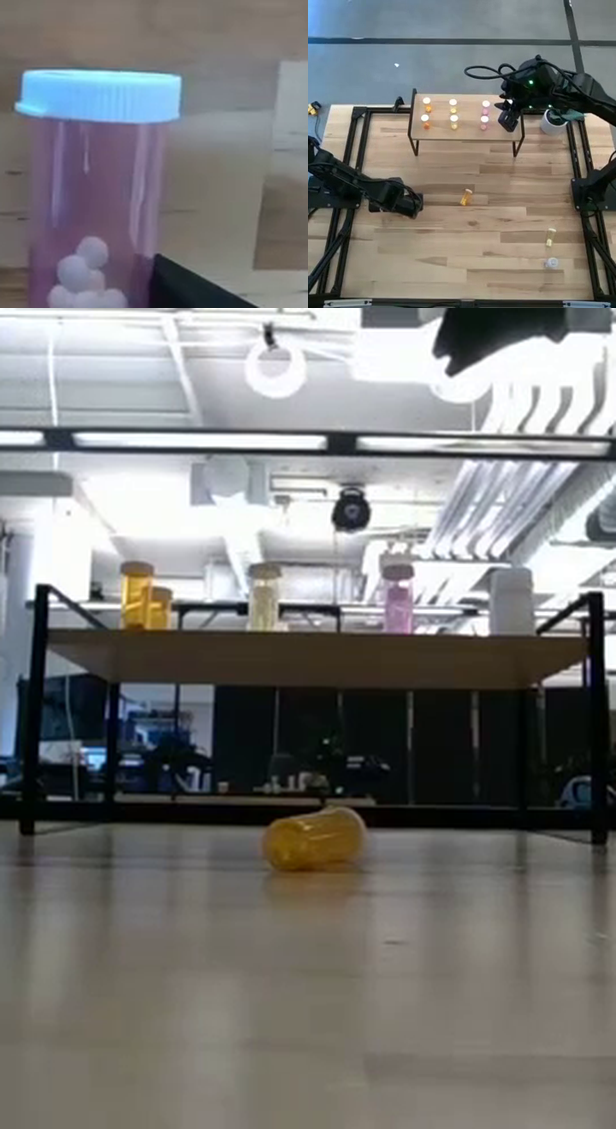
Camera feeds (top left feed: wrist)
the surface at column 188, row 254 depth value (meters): 0.12
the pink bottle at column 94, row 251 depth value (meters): 0.09
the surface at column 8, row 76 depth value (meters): 0.10
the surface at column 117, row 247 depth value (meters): 0.09
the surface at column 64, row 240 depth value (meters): 0.09
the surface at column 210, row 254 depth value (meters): 0.12
